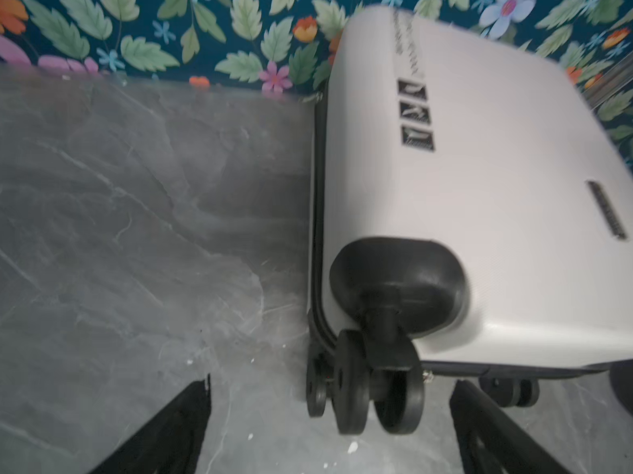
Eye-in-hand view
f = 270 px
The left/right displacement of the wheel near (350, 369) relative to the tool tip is 0.9 centimetres right.
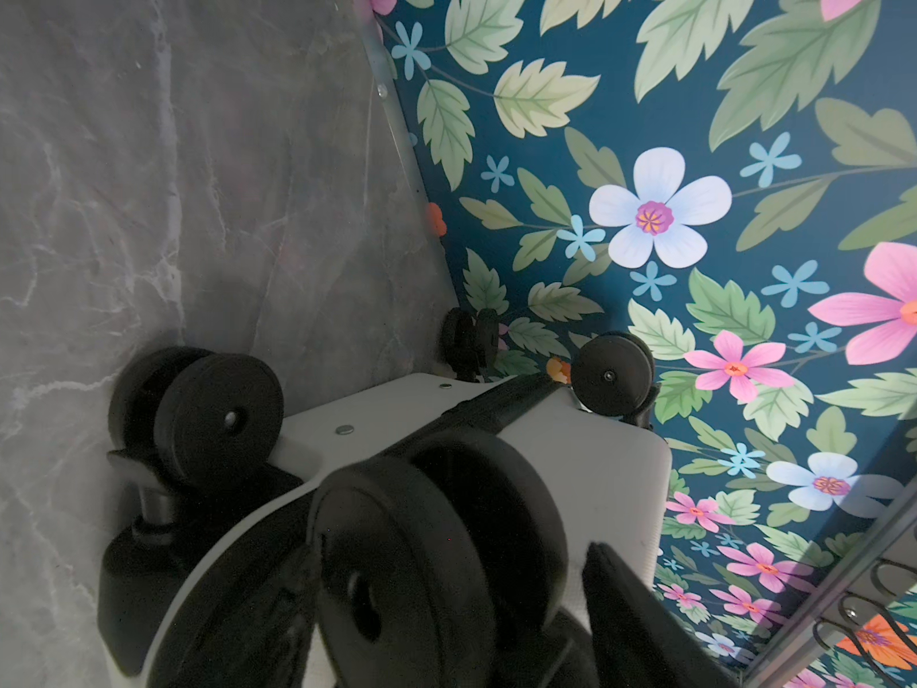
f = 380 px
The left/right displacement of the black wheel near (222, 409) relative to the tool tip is 10.7 centimetres left.
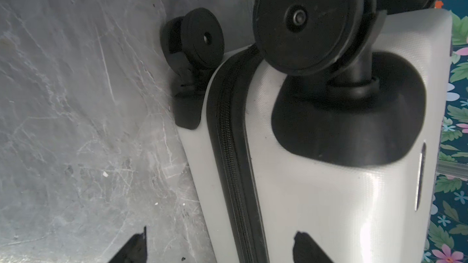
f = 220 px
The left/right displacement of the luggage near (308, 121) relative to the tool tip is 5.1 centimetres right.
